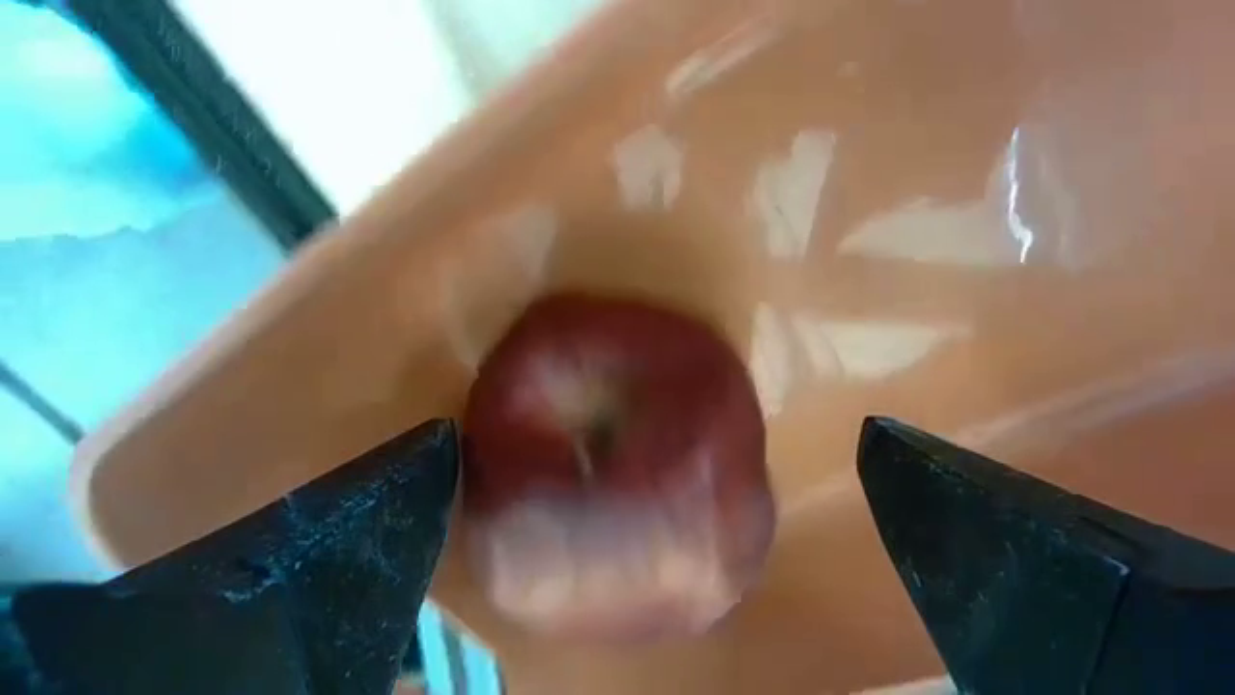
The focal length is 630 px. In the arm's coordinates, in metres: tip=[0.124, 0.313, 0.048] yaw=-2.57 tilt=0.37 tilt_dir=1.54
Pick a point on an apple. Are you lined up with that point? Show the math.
Apple: at (620, 508)
Where the gripper would land: (676, 457)
Offset right in the picture ≈ -0.008 m
Offset up in the picture ≈ -0.008 m
Picture right, in the arm's axes = (cos(yaw), sin(yaw)) = (cos(-2.57), sin(-2.57)) = (-0.841, -0.541)
Picture up, in the arm's axes = (-sin(yaw), cos(yaw)) = (0.541, -0.841)
Move = offset right × picture right + offset up × picture up = -0.008 × (-0.841, -0.541) + (-0.008) × (0.541, -0.841) = (0.002, 0.011) m
New position = tip + move = (0.124, 0.313) + (0.002, 0.011) = (0.126, 0.324) m
Length of the move = √(0.002² + 0.011²) = 0.011 m
Lined up (within 0.02 m)? 0.011 < 0.02, so yes
